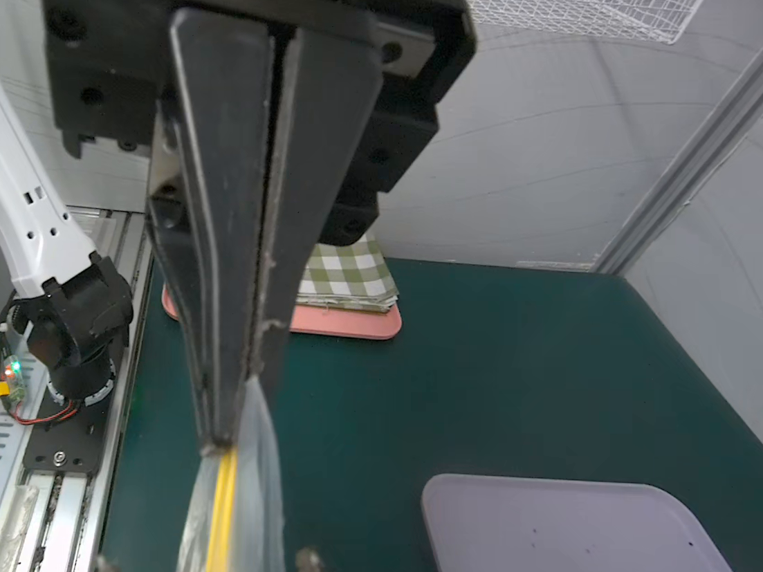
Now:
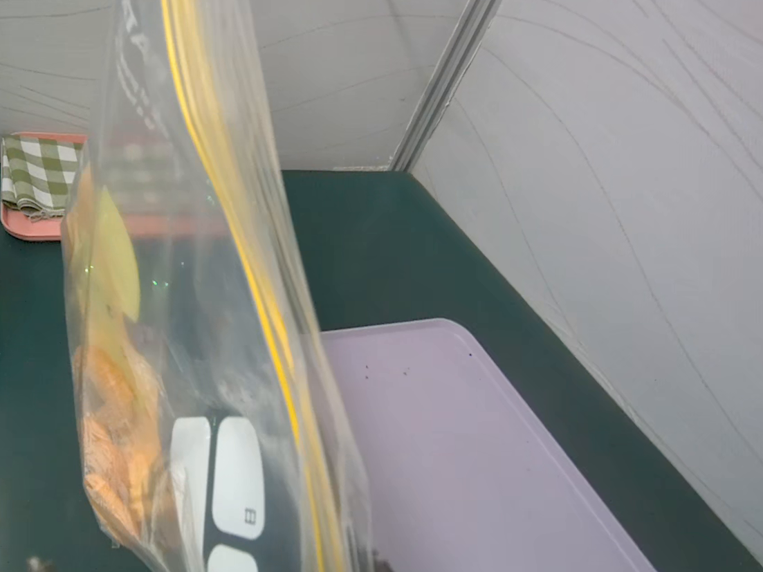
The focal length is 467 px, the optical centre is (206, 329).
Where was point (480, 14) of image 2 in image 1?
[749, 101]
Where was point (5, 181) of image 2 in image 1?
hidden
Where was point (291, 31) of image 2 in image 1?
[483, 122]
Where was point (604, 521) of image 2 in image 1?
out of view
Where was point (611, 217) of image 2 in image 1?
out of view
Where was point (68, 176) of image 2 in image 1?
hidden
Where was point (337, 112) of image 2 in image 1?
[531, 204]
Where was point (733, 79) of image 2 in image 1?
out of view
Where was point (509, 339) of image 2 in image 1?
[757, 529]
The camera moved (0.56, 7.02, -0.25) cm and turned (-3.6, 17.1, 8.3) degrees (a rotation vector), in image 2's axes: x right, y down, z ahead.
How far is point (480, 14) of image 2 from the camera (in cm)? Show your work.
Same point in image 1: (749, 101)
Lens distortion: small, but non-square pixels can throw off triangulation
Depth ≈ 72.4 cm
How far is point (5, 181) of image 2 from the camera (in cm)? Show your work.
Same point in image 1: hidden, so can't triangulate
Depth ≈ 58.3 cm
